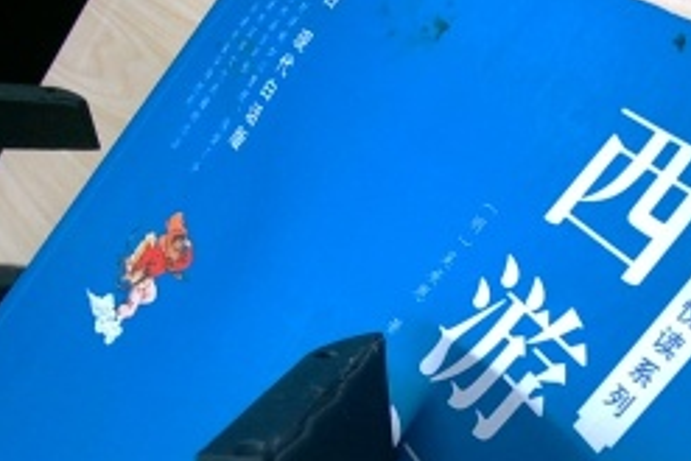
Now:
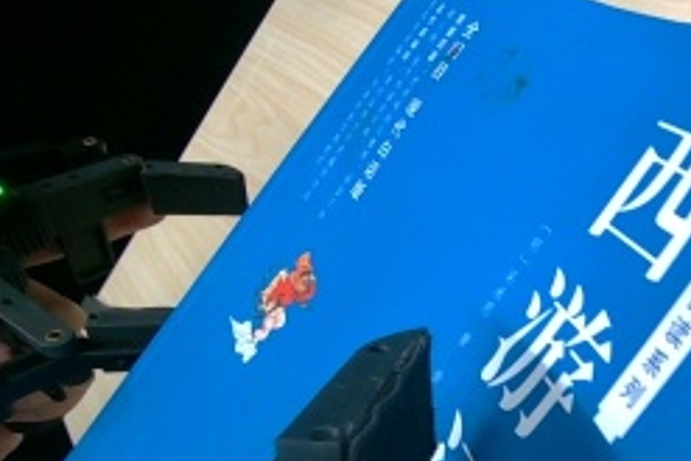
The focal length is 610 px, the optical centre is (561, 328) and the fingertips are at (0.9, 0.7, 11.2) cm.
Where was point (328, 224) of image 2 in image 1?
[203, 179]
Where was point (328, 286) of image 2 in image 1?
[208, 254]
